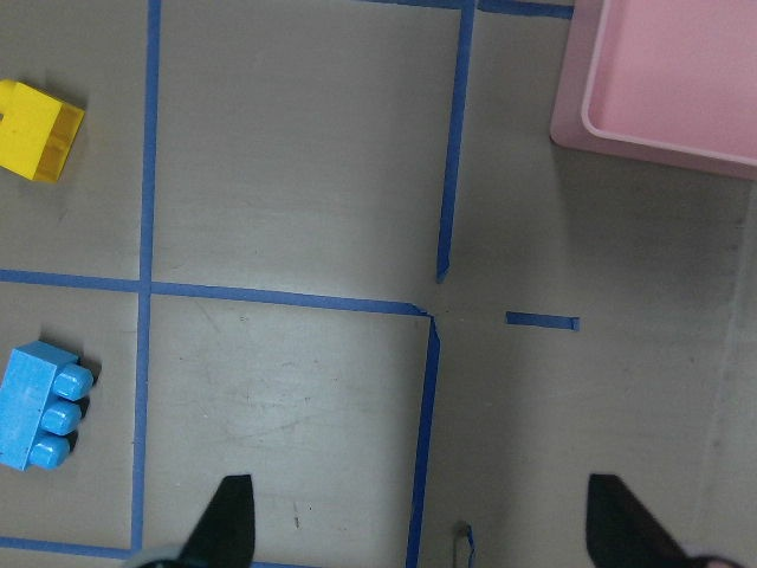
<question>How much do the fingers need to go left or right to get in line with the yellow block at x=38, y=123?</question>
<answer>My estimate is 27.0 cm left.</answer>
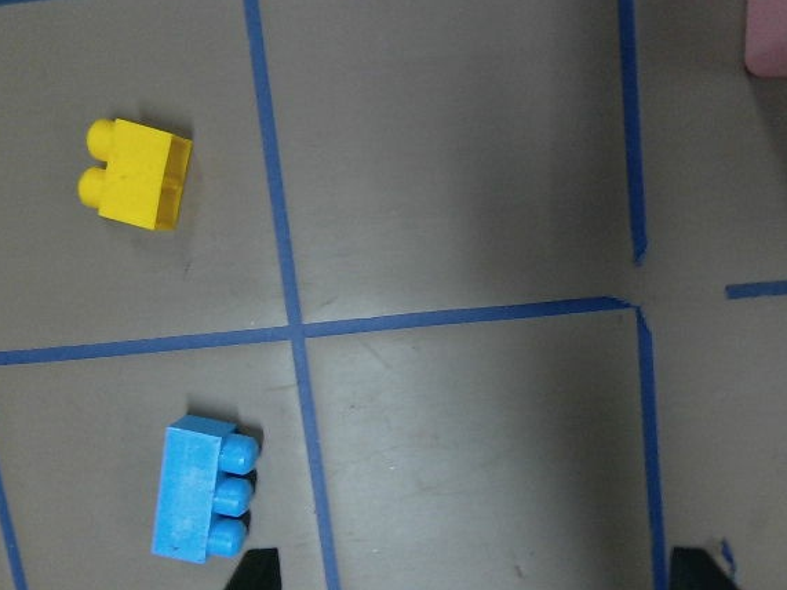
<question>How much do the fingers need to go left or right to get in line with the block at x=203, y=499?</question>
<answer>My estimate is 17.0 cm left.</answer>
